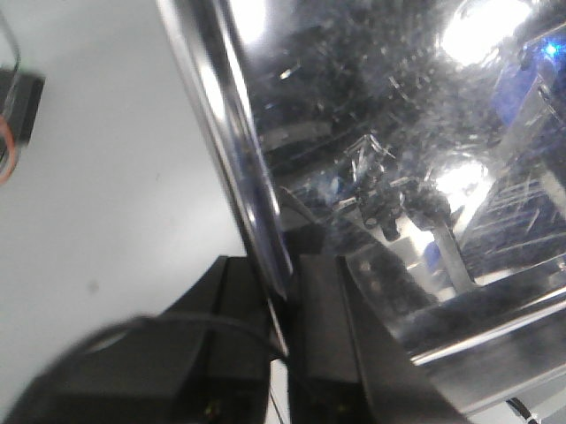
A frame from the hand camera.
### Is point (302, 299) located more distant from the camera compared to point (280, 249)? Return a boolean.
false

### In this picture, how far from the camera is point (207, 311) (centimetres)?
about 9.0 cm

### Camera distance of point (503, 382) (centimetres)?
about 16.6 cm

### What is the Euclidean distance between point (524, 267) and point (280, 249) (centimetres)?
about 10.7 cm

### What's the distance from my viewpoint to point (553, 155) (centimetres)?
about 15.8 cm

